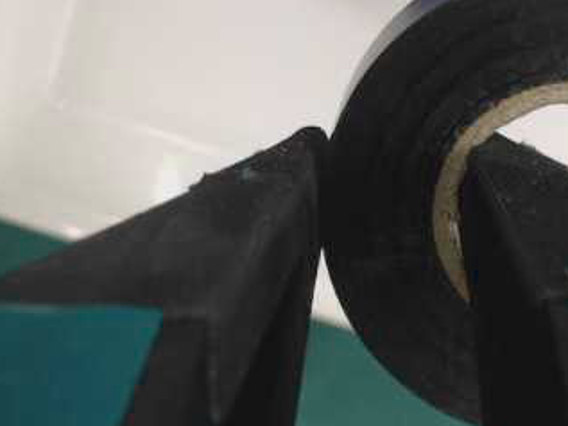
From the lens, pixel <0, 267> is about eleven centimetres away.
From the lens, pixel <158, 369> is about ten centimetres away.
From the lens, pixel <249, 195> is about fourteen centimetres away.
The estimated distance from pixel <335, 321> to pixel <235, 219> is eighteen centimetres.
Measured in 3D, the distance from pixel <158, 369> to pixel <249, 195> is four centimetres.
